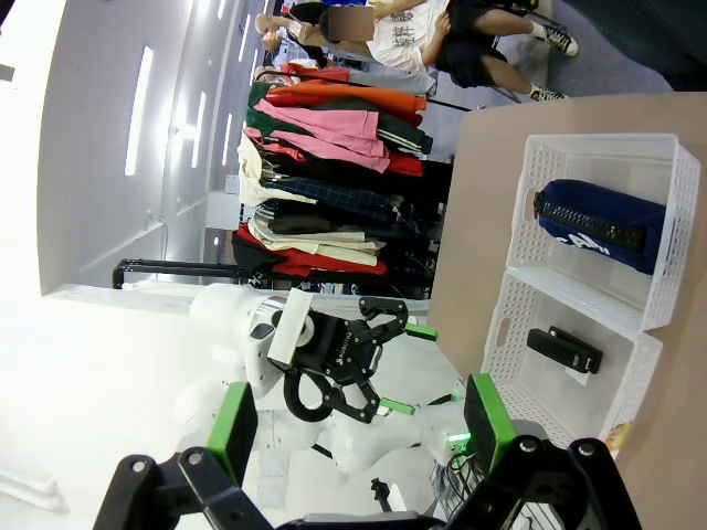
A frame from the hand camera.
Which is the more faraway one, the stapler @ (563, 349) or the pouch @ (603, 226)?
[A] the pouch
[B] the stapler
B
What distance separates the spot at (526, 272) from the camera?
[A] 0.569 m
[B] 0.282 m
A
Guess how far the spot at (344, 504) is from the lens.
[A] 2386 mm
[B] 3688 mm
A
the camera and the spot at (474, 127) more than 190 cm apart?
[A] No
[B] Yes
A
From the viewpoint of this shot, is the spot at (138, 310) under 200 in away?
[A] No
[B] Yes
B
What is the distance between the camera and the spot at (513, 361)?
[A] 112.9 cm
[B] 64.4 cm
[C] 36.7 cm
B
